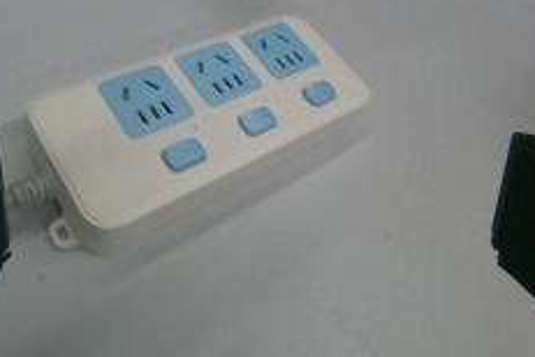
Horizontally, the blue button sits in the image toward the left.
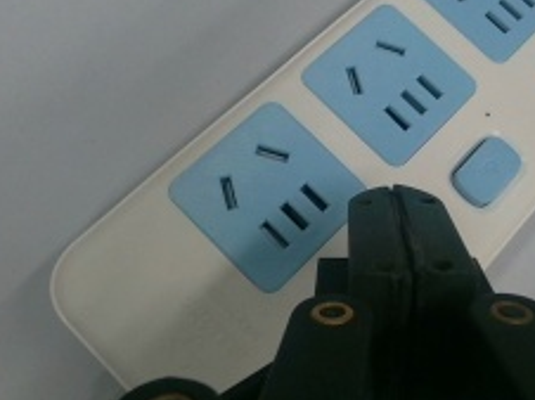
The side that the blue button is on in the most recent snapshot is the right.
